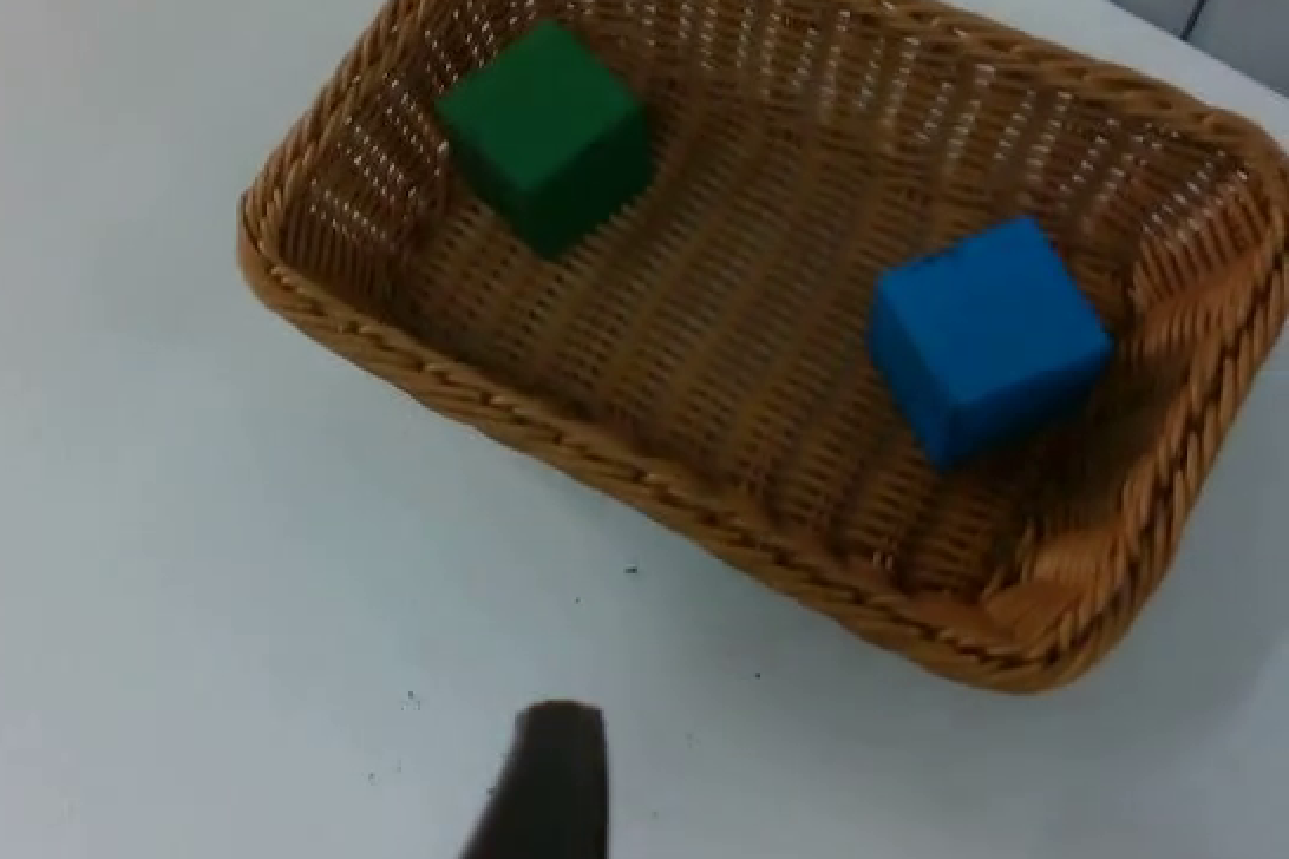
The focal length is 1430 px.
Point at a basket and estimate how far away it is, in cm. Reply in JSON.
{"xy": [558, 428], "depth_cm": 42.3}
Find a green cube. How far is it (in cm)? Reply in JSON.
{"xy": [539, 130], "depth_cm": 46.6}
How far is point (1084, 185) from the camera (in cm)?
46.9
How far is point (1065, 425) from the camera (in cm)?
46.0
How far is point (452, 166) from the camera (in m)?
0.520
